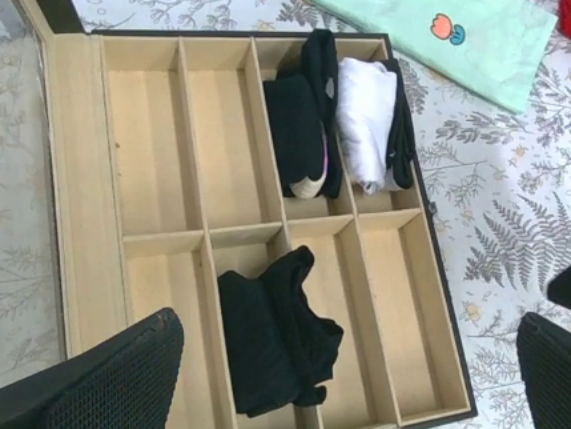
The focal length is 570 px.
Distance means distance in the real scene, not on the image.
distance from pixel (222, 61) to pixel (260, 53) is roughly 1.3 in
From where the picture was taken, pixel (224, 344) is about 15.7 in away.
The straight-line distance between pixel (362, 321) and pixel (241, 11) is 12.1 in.
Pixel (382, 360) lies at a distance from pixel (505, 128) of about 11.2 in.
